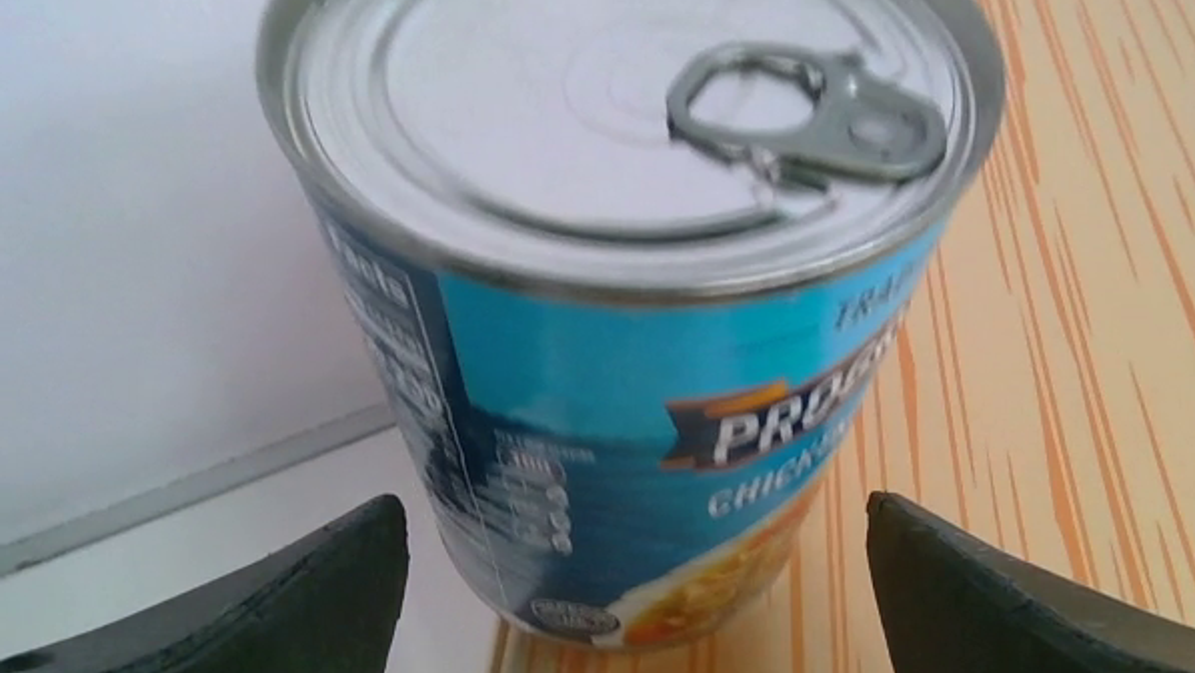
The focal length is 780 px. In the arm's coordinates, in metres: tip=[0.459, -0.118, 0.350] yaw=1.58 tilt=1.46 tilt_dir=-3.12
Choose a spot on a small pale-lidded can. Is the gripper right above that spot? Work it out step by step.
Small pale-lidded can: at (633, 185)
Where the gripper would land: (634, 515)
Offset right in the image ≈ 0.006 m
Offset up in the image ≈ -0.003 m
Image right, in the arm's axes = (cos(yaw), sin(yaw)) = (cos(1.58), sin(1.58)) = (-0.009, 1.000)
Image up, in the arm's axes = (-sin(yaw), cos(yaw)) = (-1.000, -0.009)
Move = offset right · image right + offset up · image up = 0.006 · (-0.009, 1.000) + (-0.003) · (-1.000, -0.009) = (0.003, 0.006) m
New position = tip + move = (0.459, -0.118) + (0.003, 0.006) = (0.462, -0.112) m
Distance to move = √(0.003² + 0.006²) = 0.007 m
Lined up (within 0.02 m)? 0.007 < 0.02, so yes
